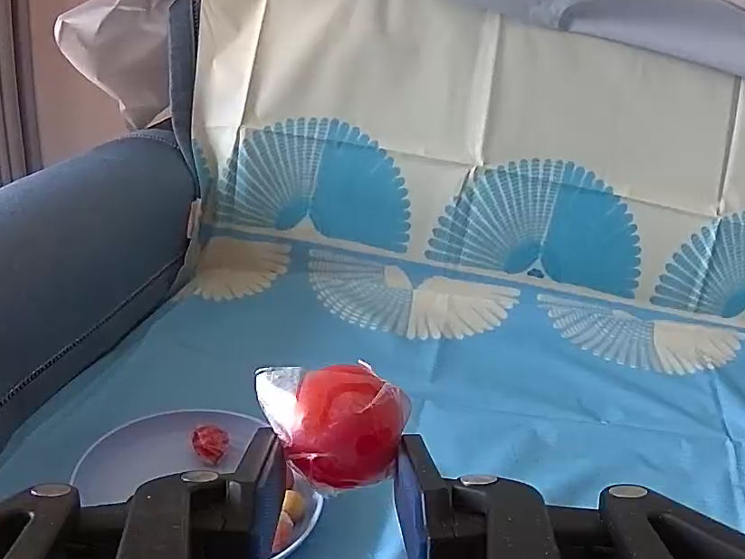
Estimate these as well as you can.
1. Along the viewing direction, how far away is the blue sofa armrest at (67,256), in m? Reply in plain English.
From where the picture was taken, the blue sofa armrest at (67,256) is about 0.651 m away.
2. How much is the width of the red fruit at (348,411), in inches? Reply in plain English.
The span of the red fruit at (348,411) from edge to edge is 0.8 in.
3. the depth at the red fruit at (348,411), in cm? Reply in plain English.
In this image, the depth of the red fruit at (348,411) is roughly 13.5 cm.
